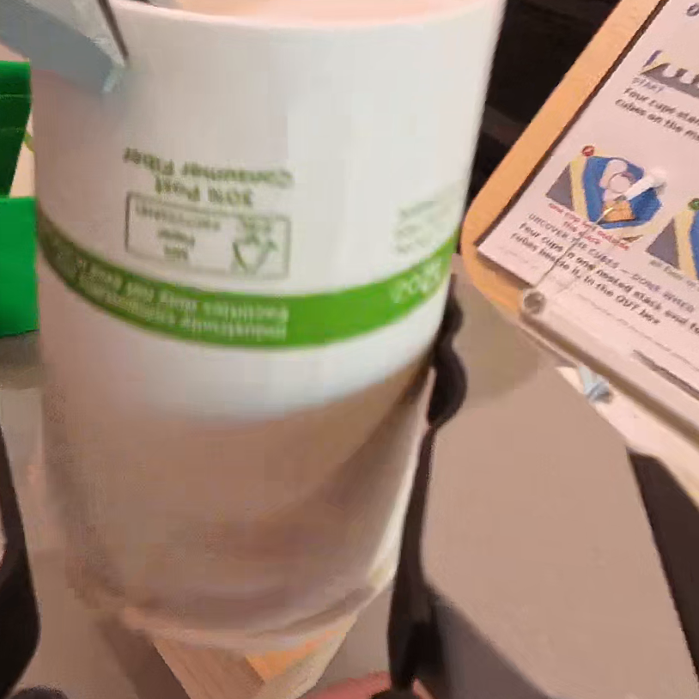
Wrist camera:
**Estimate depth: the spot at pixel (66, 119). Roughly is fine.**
Around 8 centimeters.

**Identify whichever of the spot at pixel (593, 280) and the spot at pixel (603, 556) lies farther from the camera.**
The spot at pixel (593, 280).

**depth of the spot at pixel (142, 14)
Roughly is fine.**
Around 7 centimeters.

